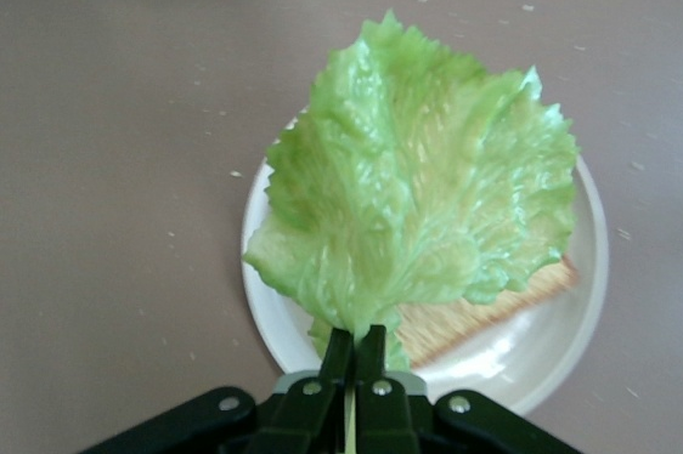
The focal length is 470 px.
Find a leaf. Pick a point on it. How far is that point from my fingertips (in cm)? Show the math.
Where the fingertips would meet: pixel (361, 355), depth ~ 16.4 cm
Leaf: pixel (419, 199), depth ~ 13.9 cm
Forward = object depth - fingertip depth = 13.9 - 16.4 = -2.5 cm
Right of the fingertips ~ 1.9 cm
Down from the fingertips ~ -5.5 cm
Straight-line distance = sqrt(forward**2 + right**2 + down**2) = sqrt((-2.5)**2 + 1.9**2 + (-5.5)**2) = 6.3 cm
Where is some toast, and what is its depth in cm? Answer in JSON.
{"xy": [487, 316], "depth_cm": 25.2}
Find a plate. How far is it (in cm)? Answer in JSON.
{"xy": [570, 316], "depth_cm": 26.5}
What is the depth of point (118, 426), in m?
0.233
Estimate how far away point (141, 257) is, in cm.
24.6
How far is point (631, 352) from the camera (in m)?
0.291
